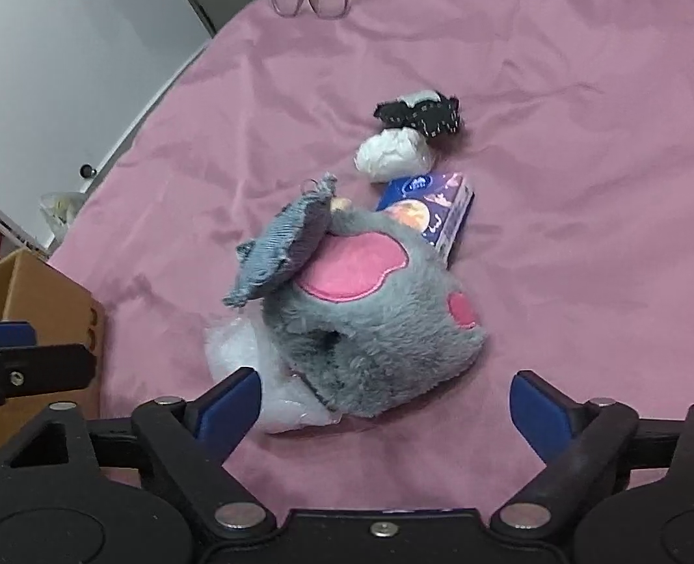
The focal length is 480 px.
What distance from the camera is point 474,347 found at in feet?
0.681

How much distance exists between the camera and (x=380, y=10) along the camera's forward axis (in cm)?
41.8

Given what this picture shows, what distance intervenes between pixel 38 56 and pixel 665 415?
1.502 meters

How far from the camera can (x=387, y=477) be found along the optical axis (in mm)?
211

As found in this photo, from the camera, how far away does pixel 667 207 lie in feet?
0.700

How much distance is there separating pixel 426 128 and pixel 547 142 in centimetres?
7.6

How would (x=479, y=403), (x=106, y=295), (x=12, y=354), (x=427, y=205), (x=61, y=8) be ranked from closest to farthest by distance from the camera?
(x=12, y=354), (x=479, y=403), (x=427, y=205), (x=106, y=295), (x=61, y=8)

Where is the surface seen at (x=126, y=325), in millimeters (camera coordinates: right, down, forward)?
(-172, 35, 352)

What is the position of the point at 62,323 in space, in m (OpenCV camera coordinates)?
(-0.208, 0.032, 0.310)

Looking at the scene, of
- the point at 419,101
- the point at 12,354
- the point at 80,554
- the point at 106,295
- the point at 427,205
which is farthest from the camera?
the point at 106,295

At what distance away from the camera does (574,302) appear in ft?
0.700

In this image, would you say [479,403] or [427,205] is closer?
[479,403]

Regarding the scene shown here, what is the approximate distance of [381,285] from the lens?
0.599 ft

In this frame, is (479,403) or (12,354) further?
(479,403)

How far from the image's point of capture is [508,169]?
27.2cm

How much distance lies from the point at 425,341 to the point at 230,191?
0.238 metres

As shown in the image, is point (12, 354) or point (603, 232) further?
point (603, 232)

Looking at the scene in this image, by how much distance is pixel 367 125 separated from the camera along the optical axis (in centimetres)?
34.3

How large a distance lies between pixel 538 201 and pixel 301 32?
1.082ft

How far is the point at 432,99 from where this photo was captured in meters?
0.301

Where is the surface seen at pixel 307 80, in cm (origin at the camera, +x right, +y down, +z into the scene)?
(-3.6, -17.6, 40.1)

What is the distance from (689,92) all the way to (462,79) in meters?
0.166

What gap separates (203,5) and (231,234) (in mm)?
1436
